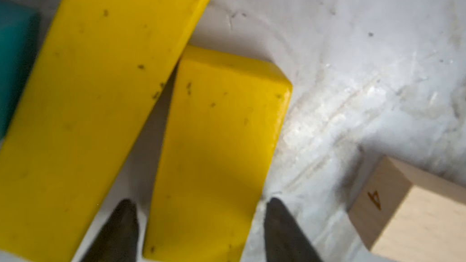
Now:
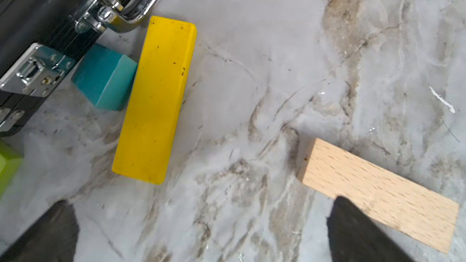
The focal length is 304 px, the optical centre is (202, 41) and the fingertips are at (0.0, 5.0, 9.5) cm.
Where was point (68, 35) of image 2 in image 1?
out of view
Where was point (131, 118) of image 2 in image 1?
[14, 158]
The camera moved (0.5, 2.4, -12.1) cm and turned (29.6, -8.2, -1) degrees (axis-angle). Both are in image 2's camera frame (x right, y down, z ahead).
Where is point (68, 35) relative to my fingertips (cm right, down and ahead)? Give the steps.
Match in image 1: out of view, so can't triangulate
Estimated depth ≈ 16.8 cm
Right of the camera = (x - centre x) * depth / focal length = (68 - 202) * 16.8 / 304 = -7.4 cm
Down from the camera = (y - centre y) * depth / focal length = (35 - 41) * 16.8 / 304 = -0.3 cm
Offset = (right, down, depth) - fingertips = (-7.4, -0.3, 16.8) - (0.0, 5.0, 9.5) = (-7.4, -5.3, 7.3) cm
If I closed now, would that point be between the fingertips? no
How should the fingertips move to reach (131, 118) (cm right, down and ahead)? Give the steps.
Match in image 1: (14, 158)
Lens distortion: small
With the camera's turn undone = (14, 158) rotated by (-29.6, 8.2, 1) degrees = (1, 378)
Disparity in y = 378 - 118 = 260 px
Pixels from centre = 378 - 41 = 337 px
Depth = (focal length * move down - pixels from centre * move ahead) / disparity = (304 * 2.4 - 337 * (-12.1)) / 260 = (729.6 - (-4077.7)) / 260 = 4807.3 / 260 = 18.5 cm
Right of the camera ≈ -4.3 cm
Down from the camera ≈ 4.4 cm
Offset = (right, down, depth) - fingertips = (-4.3, 4.4, 18.5) - (0.0, 5.0, 9.5) = (-4.3, -0.6, 9.0) cm
If I closed now, would that point be between the fingertips? no
